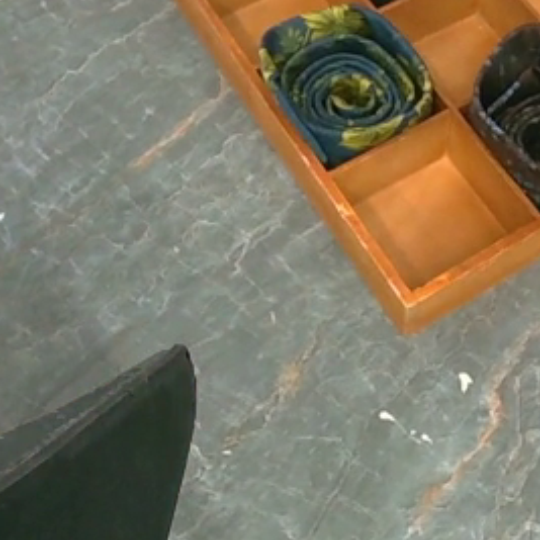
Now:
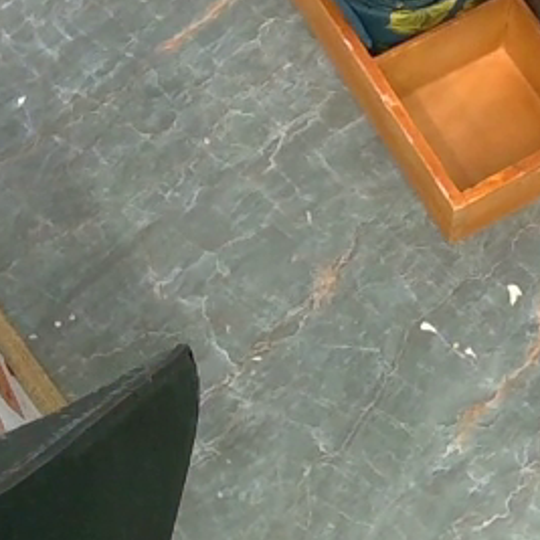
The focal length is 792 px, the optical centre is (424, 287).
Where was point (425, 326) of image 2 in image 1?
[384, 415]
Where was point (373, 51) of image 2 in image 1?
[327, 165]
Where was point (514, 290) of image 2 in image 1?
[465, 378]
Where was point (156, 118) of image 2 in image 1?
[128, 229]
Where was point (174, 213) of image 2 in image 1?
[146, 317]
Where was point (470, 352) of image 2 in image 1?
[426, 438]
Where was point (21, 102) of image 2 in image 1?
[0, 218]
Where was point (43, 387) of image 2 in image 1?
hidden
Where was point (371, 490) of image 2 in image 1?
out of view
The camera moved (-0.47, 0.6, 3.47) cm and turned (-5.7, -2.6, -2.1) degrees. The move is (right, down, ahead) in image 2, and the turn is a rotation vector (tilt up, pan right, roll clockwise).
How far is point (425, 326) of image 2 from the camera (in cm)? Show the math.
In image 1: (384, 415)
Lens distortion: small
Without the rotation = (384, 415) rotated by (5.7, 2.6, 2.1) degrees = (417, 334)
Disparity in x = 417 − 425 = -8 px, too small to triangulate
Depth ≈ 39.7 cm
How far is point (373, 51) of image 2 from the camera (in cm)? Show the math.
In image 1: (327, 165)
Lens distortion: small
Without the rotation = (327, 165) rotated by (5.7, 2.6, 2.1) degrees = (368, 81)
Disparity in y = 81 − 51 = 30 px
Pixels from centre = 81 − 287 = -206 px
Depth = (focal length × move down − pixels from centre × move ahead) ÷ disparity = (792 × 0.6 − (-206) × 3.47) ÷ 30 = (475.2 − (-714.82)) ÷ 30 = 1190.02 ÷ 30 = 39.7 cm
